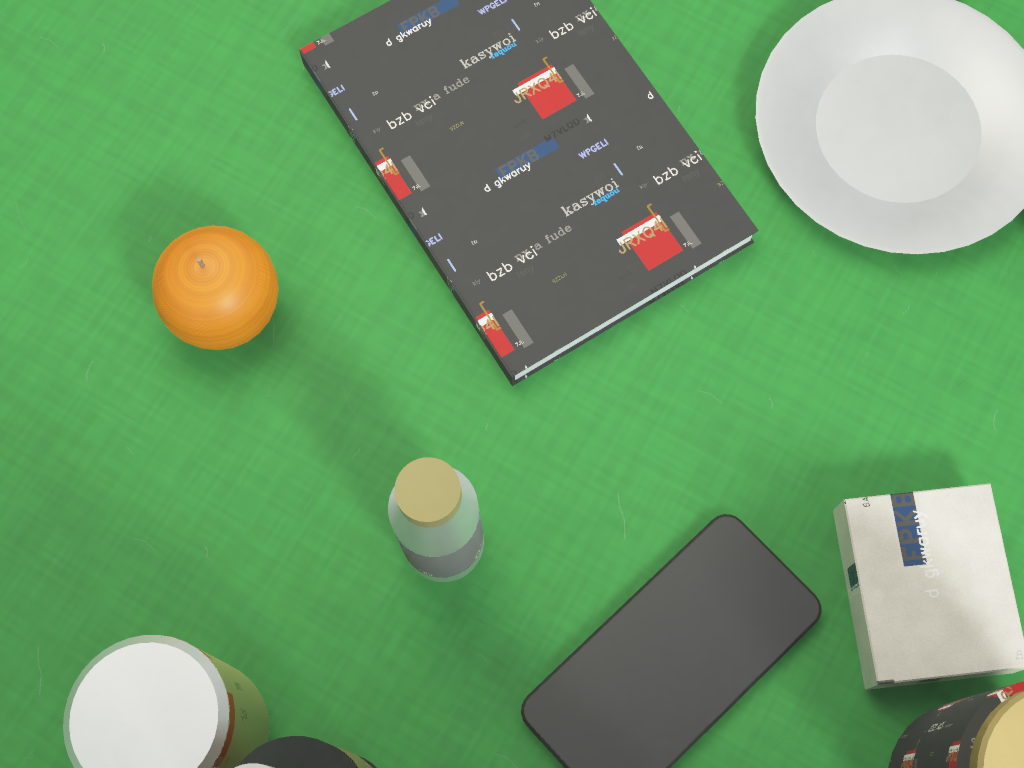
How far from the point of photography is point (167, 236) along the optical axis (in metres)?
0.813

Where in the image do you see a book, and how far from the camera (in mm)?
(528, 165), 804 mm

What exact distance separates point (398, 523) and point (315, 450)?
4.97 inches

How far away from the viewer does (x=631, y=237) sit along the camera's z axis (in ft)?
2.592

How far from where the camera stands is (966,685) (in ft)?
2.400

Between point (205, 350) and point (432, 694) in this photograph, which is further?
point (205, 350)

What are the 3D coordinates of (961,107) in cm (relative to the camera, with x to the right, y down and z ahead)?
(26.3, -16.2, 82.7)

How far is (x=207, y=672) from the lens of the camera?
2.067 ft

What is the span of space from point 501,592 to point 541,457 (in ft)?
0.252

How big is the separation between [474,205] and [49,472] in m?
0.277

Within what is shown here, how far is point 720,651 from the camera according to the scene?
0.730m

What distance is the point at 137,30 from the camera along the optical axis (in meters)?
0.853

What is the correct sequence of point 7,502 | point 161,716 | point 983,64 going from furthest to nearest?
point 983,64 → point 7,502 → point 161,716

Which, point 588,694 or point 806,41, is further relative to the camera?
point 806,41

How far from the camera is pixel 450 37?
83.0 centimetres

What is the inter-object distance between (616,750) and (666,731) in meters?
0.027

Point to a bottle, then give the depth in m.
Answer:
[436,520], 0.634 m

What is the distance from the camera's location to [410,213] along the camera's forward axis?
0.796 metres

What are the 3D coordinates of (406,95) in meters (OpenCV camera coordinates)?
(-0.061, -0.167, 0.818)
